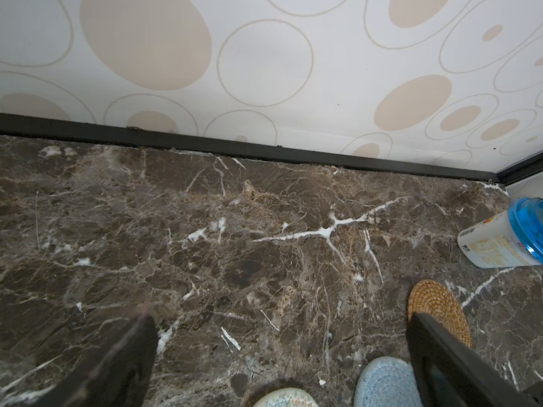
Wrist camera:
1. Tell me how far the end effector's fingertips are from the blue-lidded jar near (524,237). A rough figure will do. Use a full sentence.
The straight-line distance between the gripper tips and the blue-lidded jar near (524,237) is 16 in.
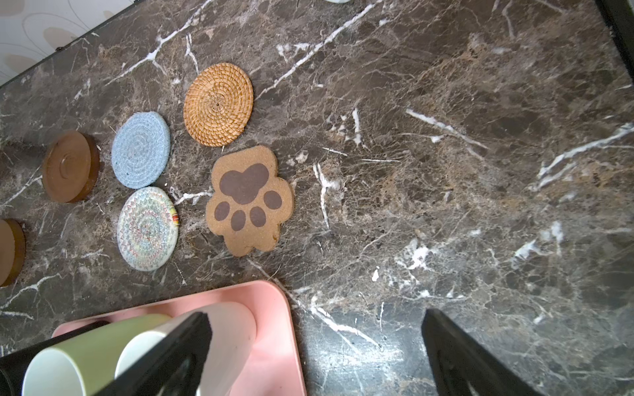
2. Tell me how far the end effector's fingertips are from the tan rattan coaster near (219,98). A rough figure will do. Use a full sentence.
The straight-line distance between the gripper tips and the tan rattan coaster near (219,98) is 12 in.
